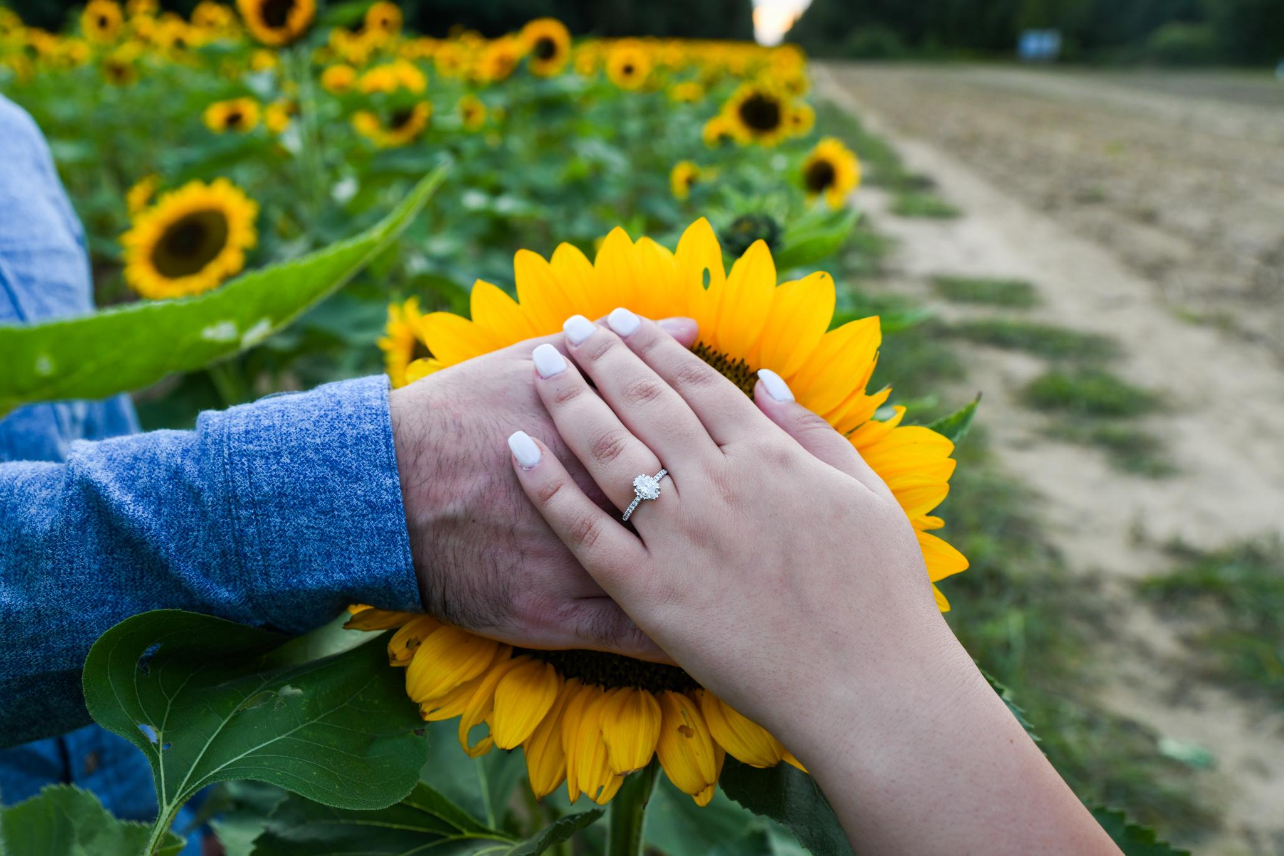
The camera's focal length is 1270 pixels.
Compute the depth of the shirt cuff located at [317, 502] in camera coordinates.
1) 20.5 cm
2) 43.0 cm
2
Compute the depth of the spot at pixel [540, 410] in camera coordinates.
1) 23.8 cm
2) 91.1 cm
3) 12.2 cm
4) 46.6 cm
4
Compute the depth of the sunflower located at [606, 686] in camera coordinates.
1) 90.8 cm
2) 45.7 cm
2
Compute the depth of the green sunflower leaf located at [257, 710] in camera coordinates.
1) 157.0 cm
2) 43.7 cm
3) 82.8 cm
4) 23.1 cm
2
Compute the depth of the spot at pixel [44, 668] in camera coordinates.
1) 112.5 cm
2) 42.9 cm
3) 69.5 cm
2
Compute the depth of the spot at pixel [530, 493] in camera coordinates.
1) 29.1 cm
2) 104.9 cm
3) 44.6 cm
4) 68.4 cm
3
